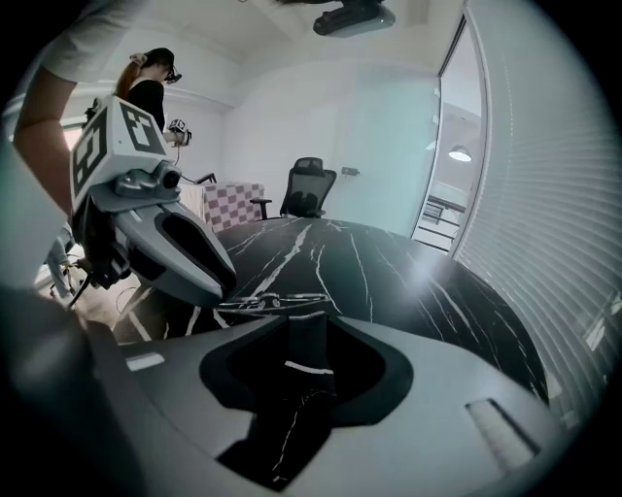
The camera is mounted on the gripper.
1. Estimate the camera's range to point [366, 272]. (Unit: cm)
Roughly 28.0 centimetres
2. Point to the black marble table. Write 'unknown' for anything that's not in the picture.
[389, 273]
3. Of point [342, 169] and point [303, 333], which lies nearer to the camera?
Point [303, 333]
